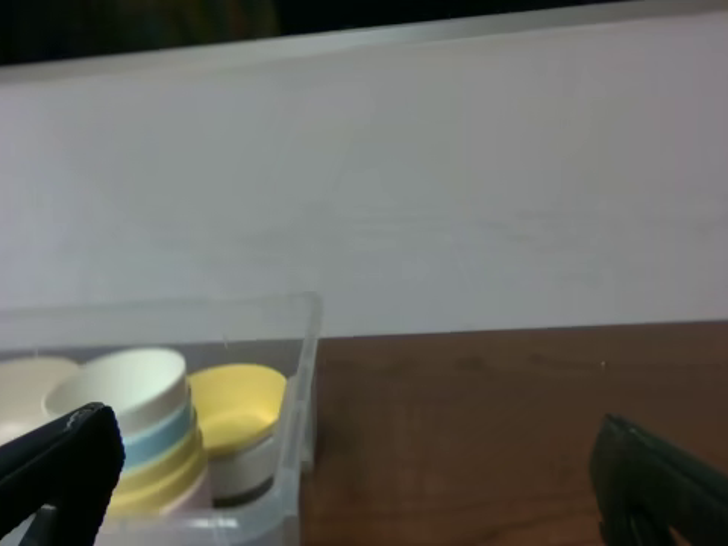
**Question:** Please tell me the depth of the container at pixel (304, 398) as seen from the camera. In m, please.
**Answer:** The depth is 0.29 meters.

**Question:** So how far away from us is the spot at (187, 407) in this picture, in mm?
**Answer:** Around 272 millimeters.

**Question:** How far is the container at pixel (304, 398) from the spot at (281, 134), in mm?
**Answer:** Looks like 369 millimeters.

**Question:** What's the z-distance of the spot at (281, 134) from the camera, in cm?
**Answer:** The camera is 57 centimeters from the spot at (281, 134).

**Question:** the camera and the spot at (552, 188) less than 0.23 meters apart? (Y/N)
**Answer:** N

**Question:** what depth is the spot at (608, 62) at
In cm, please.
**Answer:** Somewhere near 53 centimeters.

